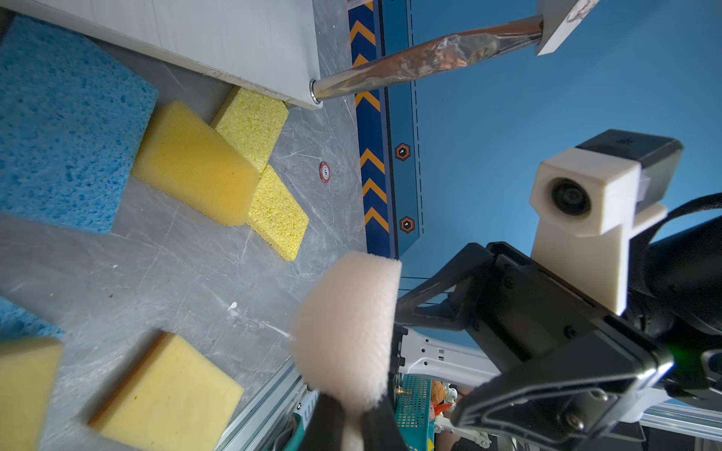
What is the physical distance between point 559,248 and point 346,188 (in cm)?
49.1

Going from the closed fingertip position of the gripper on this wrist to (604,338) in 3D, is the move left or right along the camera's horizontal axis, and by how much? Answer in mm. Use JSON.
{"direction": "right", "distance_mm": 121}

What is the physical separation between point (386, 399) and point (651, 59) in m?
0.81

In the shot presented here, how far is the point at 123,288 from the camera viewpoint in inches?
8.14

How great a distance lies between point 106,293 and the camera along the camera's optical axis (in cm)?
19.7

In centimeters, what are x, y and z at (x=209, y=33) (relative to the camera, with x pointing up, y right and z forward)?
(14.6, -11.8, 21.0)

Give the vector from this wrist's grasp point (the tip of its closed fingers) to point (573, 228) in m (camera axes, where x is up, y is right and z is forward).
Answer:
(0.048, 0.108, 0.028)

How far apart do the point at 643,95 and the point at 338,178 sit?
0.65 metres

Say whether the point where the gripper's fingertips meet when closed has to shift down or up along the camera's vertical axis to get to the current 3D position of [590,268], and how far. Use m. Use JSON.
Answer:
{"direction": "up", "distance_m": 0.027}

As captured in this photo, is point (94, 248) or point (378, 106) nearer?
point (94, 248)

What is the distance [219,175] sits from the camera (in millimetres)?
260

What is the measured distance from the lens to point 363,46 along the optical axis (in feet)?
2.37

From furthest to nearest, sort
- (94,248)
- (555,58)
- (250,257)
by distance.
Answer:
(555,58)
(250,257)
(94,248)

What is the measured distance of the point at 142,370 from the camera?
20.6 cm

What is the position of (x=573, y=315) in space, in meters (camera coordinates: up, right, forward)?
(-0.047, 0.118, 0.134)

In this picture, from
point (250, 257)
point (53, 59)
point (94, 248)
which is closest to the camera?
point (53, 59)

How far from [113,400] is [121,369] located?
2.1 centimetres

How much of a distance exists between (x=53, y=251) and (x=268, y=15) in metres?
0.28

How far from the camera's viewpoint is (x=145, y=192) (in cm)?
22.2

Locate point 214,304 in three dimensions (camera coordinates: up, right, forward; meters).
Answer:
(-0.087, -0.153, 0.282)

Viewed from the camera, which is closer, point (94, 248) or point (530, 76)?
point (94, 248)

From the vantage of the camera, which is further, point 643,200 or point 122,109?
point 122,109

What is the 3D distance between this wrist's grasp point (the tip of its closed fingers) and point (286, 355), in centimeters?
34.7

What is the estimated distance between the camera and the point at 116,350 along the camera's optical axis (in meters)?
0.20

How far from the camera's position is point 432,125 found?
0.68m

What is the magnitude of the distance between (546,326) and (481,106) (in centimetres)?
61.9

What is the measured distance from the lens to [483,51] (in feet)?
0.90
